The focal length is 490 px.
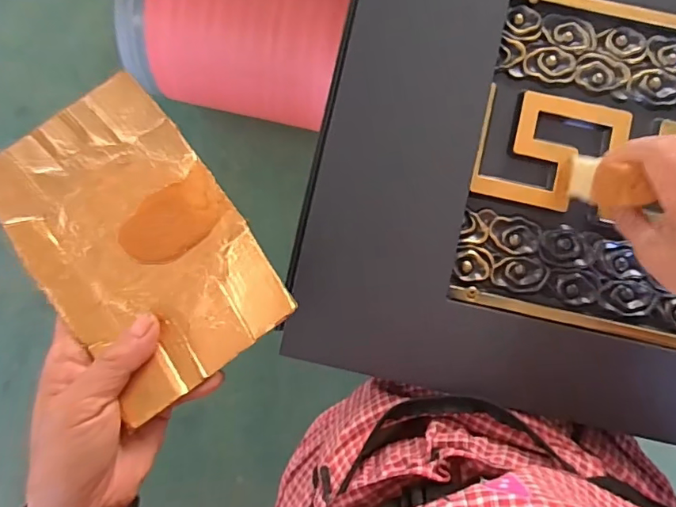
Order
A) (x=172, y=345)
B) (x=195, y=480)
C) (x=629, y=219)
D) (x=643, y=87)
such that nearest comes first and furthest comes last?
(x=172, y=345) < (x=629, y=219) < (x=643, y=87) < (x=195, y=480)

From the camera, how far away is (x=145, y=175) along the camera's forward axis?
294mm

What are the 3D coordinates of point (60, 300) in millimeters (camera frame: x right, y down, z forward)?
(-155, 25, 291)

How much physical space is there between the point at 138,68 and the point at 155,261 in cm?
86.5

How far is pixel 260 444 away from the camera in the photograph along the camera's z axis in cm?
124.0

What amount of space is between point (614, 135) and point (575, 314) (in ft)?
0.489

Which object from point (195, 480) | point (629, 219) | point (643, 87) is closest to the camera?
point (629, 219)

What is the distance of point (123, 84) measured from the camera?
26.8 cm

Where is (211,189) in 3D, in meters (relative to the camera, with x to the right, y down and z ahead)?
(-0.072, -0.038, 0.284)

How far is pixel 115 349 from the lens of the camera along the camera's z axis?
0.881ft

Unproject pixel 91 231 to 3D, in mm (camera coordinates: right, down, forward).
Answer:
(-140, -14, 290)

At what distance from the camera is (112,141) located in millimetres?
287

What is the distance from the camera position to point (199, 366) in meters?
0.284

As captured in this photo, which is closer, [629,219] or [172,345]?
[172,345]

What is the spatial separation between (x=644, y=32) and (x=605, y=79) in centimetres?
5.0

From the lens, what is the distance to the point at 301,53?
36.53 inches

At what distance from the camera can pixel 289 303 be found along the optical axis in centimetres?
27.2

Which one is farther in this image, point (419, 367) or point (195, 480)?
point (195, 480)

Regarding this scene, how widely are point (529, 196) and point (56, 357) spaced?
0.341m

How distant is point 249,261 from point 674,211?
256 millimetres

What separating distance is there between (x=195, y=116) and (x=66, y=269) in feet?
2.888

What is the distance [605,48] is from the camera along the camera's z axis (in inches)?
14.87

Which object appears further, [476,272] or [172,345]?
[476,272]
